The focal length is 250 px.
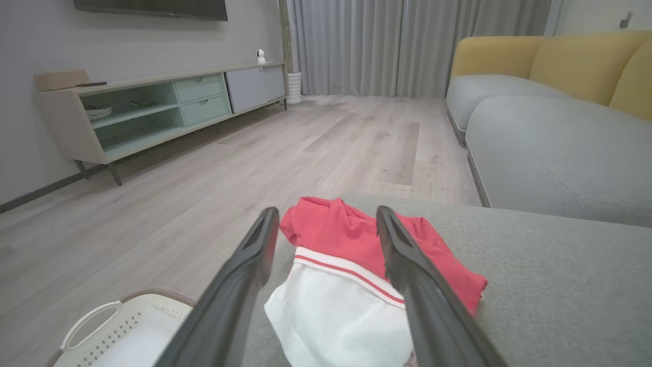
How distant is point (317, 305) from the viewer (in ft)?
0.653

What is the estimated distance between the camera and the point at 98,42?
1376mm

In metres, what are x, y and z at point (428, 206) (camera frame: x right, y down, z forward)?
(0.160, 0.018, 0.390)

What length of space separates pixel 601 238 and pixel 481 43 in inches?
102.66

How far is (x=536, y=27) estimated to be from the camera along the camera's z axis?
260.4 cm

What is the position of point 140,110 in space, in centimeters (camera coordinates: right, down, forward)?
(-110.0, -50.4, 145.3)

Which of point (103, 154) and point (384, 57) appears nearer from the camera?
point (103, 154)

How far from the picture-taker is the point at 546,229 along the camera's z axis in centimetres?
31.5

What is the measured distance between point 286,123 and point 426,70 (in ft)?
6.768

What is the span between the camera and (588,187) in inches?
18.62

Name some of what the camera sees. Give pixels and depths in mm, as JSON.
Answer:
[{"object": "wood floor", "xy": [204, 178], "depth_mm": 1371}]

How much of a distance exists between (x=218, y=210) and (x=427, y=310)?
44.71 inches

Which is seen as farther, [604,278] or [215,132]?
[215,132]

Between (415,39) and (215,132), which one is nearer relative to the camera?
(215,132)

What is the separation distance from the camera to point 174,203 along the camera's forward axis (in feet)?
3.792

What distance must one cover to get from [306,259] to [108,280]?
872 mm

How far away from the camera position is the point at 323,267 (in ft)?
0.734

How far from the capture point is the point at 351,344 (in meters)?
0.175
